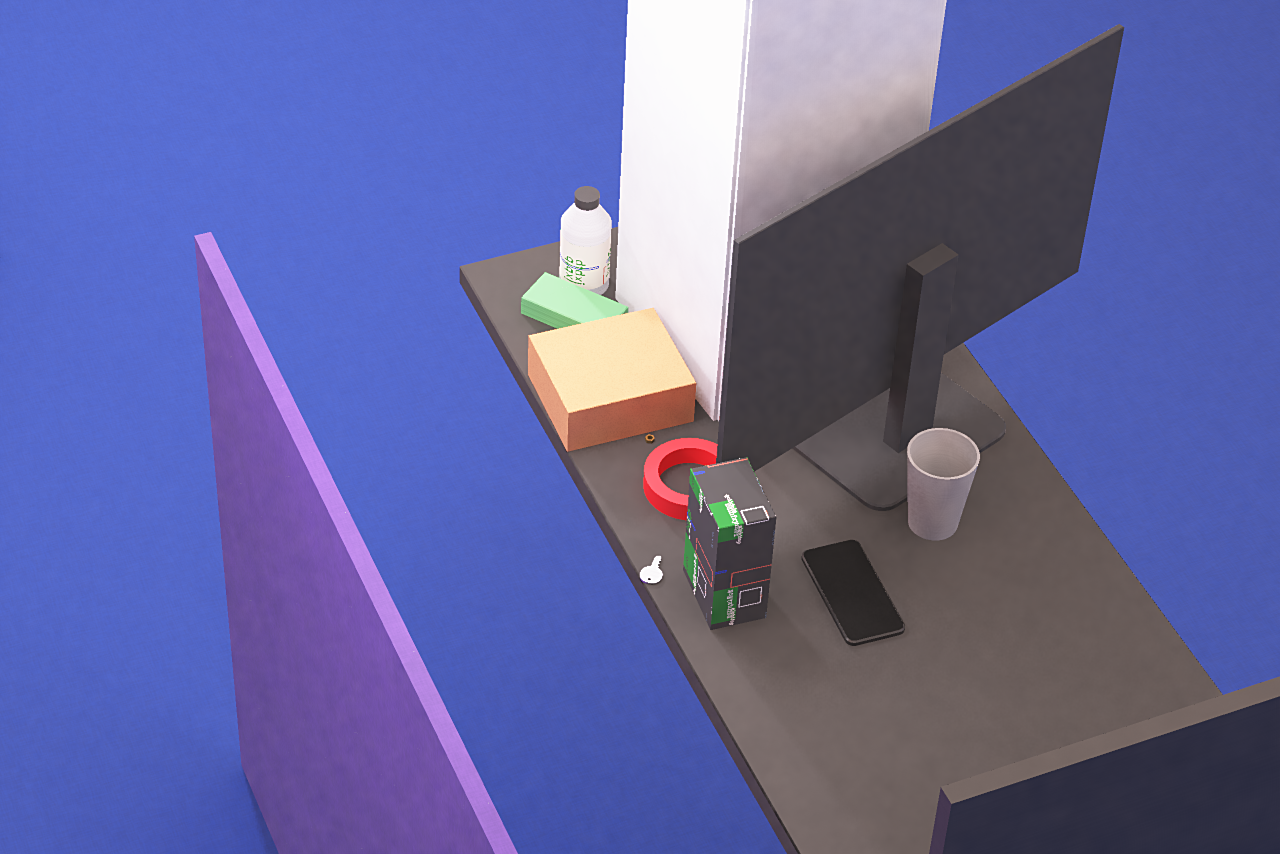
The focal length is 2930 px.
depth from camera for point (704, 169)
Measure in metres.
Around 3.19 metres.

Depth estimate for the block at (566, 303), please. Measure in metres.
Around 3.48 metres.

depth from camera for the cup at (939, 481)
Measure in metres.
Around 3.18 metres.

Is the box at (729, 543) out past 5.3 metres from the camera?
No.

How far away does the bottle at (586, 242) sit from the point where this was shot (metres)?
Around 3.47 metres.

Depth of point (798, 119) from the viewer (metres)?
Around 3.12 metres.

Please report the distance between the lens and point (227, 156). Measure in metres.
Around 4.99 metres.

